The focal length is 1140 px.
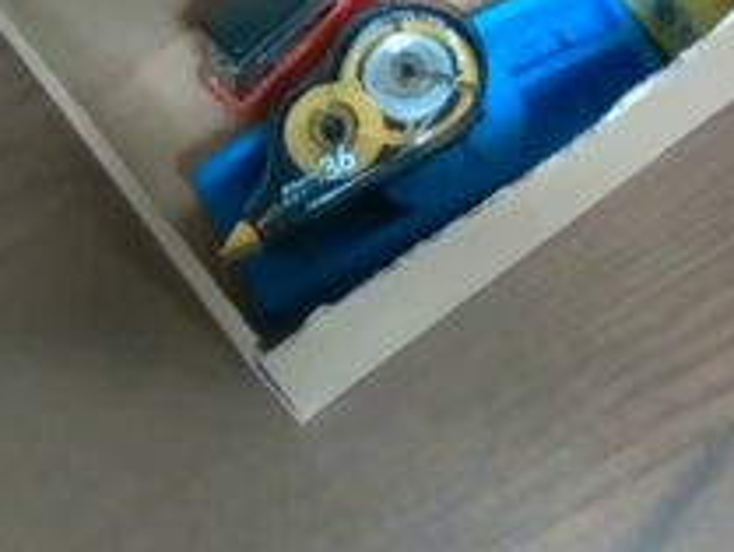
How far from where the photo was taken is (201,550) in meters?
0.345

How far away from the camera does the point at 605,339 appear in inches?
13.97

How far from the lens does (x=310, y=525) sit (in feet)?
1.131

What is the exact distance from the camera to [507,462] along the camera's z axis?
13.62 inches

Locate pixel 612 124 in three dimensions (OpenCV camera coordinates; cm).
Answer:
(5.8, -3.5, 27.6)

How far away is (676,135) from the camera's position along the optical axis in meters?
0.359

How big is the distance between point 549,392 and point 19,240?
17.8cm

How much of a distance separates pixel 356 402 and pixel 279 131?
0.085 m

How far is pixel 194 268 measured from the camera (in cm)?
26.2

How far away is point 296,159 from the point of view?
335mm

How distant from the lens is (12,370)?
0.365 m

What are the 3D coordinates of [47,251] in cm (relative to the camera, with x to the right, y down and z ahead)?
(-10.4, -0.7, 37.5)

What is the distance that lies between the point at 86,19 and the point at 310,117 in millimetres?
80

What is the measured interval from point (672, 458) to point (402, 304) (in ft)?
0.353

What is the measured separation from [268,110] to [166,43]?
4.2 centimetres

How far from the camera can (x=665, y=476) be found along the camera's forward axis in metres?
0.342

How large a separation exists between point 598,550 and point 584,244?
9.6 centimetres

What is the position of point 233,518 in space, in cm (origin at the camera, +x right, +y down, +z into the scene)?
(-4.1, 7.5, 34.7)
